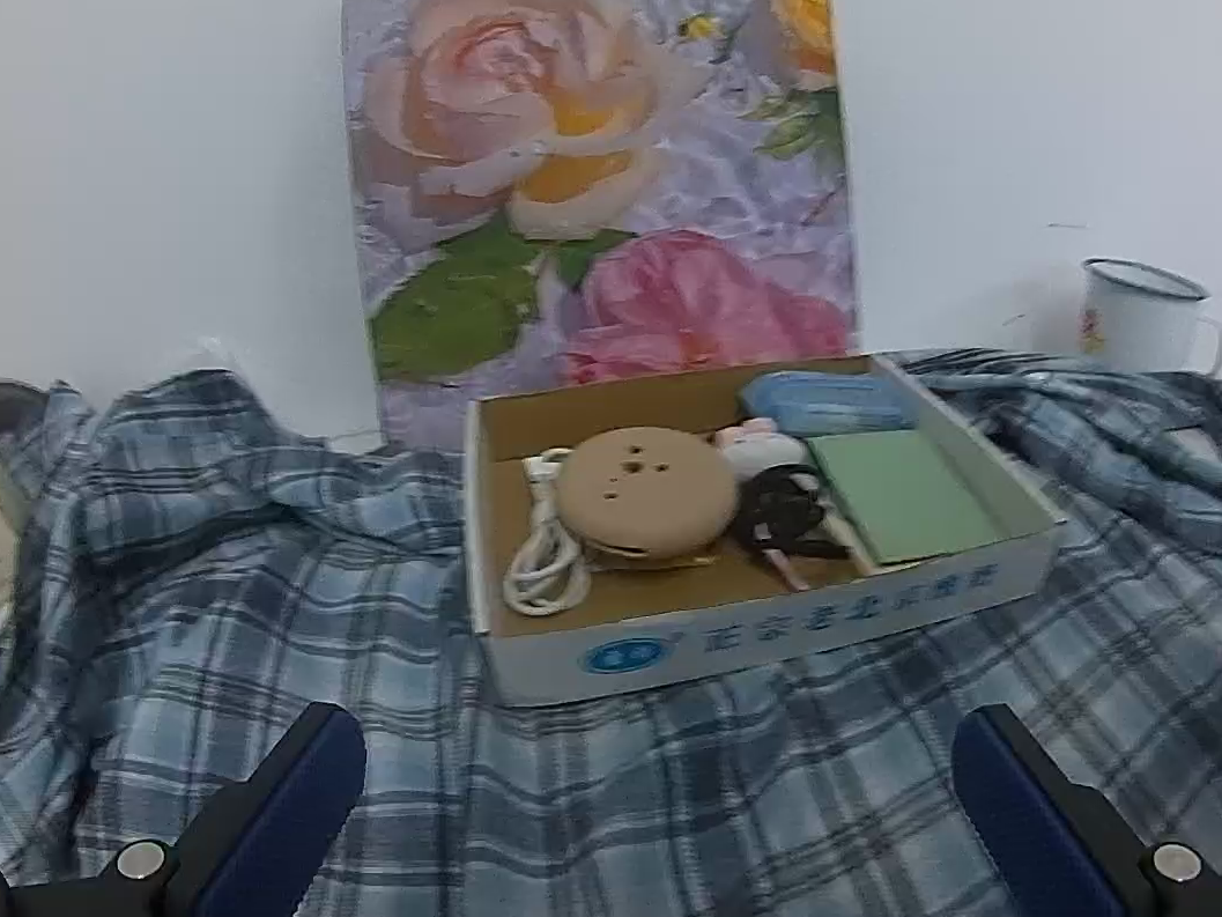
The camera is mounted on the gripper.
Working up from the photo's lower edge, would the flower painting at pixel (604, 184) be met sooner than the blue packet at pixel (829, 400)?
no

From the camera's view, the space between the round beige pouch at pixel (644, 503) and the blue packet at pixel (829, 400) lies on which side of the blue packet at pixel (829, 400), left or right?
left

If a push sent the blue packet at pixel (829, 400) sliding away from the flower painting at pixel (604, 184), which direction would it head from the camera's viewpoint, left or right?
right

